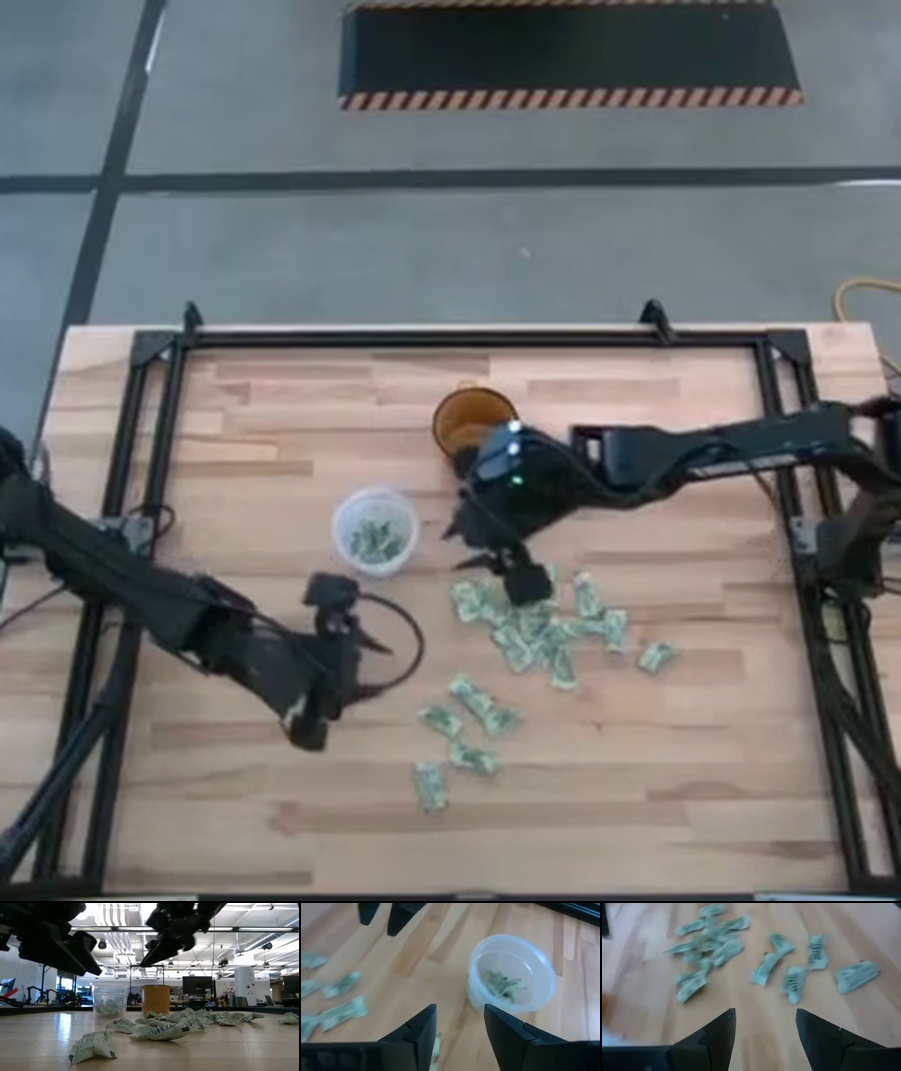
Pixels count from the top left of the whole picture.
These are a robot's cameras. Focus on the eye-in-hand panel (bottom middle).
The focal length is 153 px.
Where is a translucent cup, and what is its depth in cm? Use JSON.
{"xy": [511, 977], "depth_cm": 24.4}
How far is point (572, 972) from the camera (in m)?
0.305
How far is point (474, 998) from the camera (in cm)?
21.2
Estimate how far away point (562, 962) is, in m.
0.312
